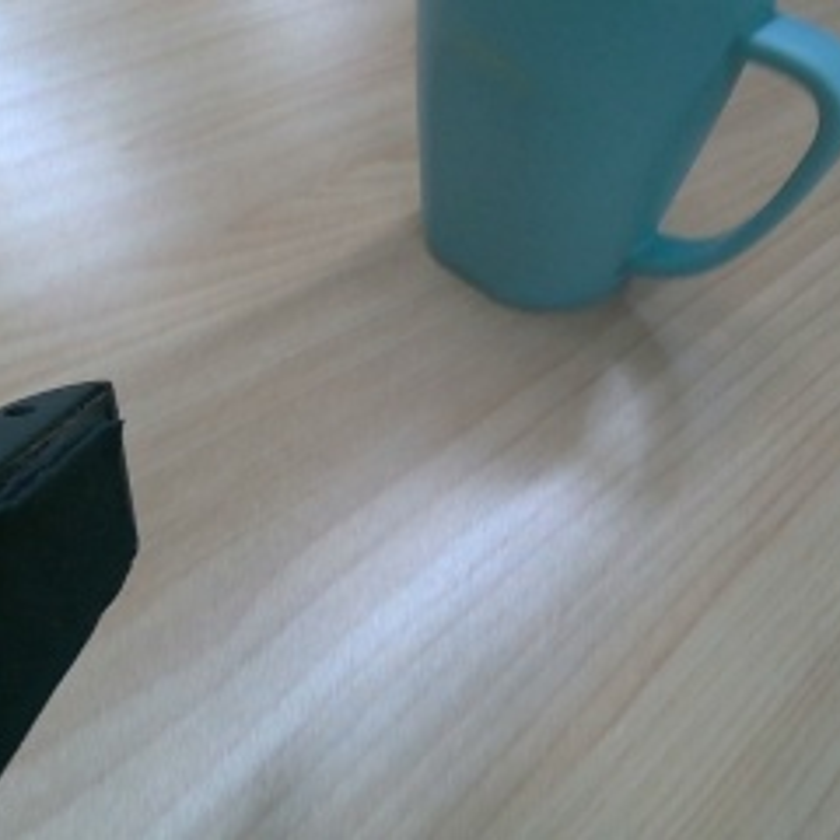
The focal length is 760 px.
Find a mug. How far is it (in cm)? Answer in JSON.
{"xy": [589, 141], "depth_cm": 17.8}
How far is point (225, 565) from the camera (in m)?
0.177
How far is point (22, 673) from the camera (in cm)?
7.2
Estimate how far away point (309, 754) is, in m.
0.156
